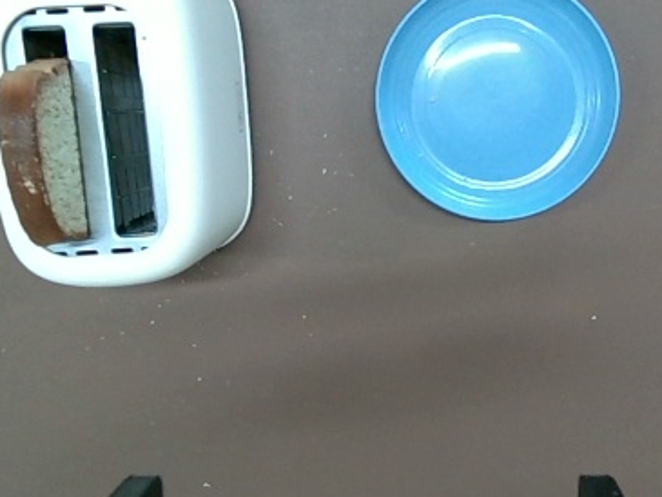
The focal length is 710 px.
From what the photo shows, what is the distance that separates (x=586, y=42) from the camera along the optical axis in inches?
21.46

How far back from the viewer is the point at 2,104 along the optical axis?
15.31 inches

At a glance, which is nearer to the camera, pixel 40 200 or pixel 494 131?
pixel 40 200

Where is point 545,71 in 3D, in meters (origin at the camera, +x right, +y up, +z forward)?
(0.177, 0.147, 0.561)

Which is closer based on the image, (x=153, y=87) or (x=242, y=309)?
(x=153, y=87)

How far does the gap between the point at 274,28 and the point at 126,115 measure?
160 millimetres

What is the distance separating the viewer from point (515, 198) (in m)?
0.576

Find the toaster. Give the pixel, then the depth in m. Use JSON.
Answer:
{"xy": [202, 107], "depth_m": 0.452}

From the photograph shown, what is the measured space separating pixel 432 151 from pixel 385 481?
0.304 m

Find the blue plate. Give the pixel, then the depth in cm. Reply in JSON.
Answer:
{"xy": [499, 97], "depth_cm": 56.9}

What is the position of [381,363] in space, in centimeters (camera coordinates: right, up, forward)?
(4.6, -10.2, 62.8)

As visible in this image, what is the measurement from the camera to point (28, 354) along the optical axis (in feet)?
2.127

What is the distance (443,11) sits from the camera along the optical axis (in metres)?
0.554

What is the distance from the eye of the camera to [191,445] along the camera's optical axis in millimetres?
654

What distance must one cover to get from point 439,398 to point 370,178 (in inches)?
8.14

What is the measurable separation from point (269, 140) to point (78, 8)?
0.199 meters

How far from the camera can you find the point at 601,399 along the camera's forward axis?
0.620 metres

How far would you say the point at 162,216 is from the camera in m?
0.449

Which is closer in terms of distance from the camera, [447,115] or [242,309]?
[447,115]
